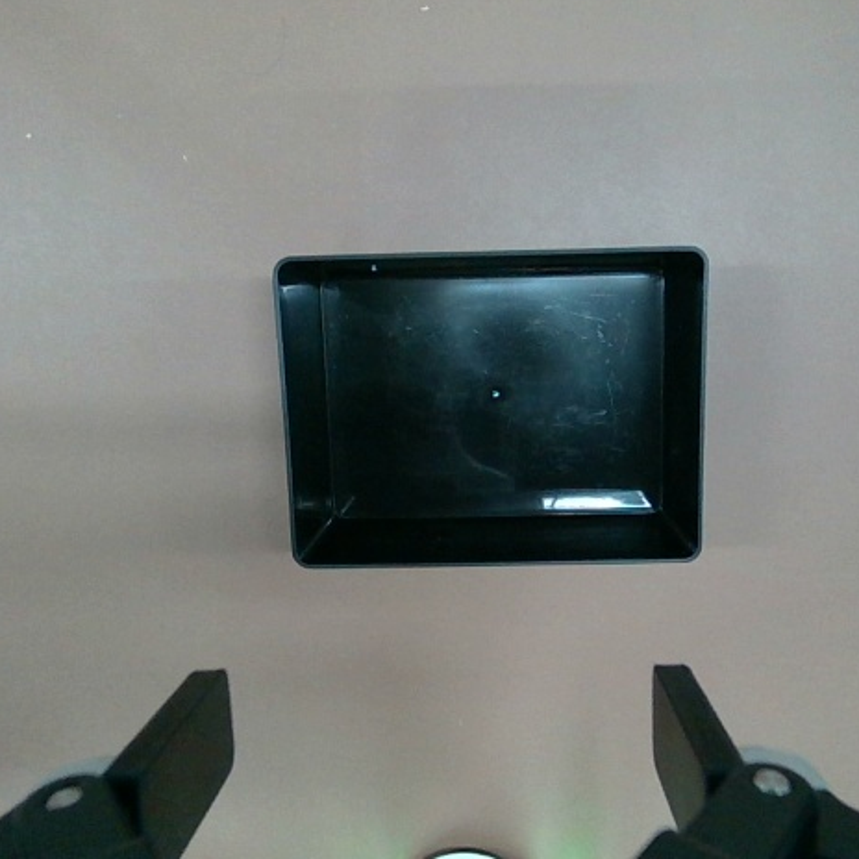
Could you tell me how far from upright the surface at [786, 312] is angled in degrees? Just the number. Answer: 90
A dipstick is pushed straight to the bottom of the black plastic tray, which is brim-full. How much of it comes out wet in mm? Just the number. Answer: 83
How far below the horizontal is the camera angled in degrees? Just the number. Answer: 78
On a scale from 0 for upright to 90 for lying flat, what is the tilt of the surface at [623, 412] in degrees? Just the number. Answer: 90
